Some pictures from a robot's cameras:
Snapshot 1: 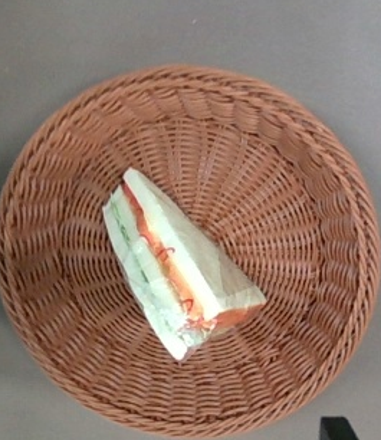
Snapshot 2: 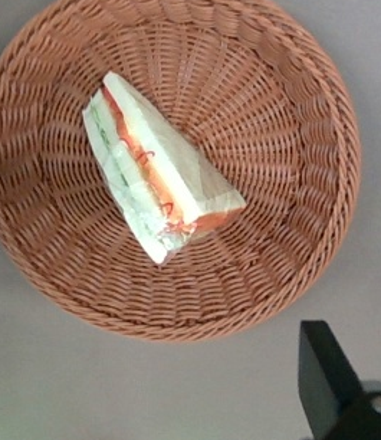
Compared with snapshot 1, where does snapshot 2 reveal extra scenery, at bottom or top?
bottom
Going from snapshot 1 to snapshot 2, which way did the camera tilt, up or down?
down
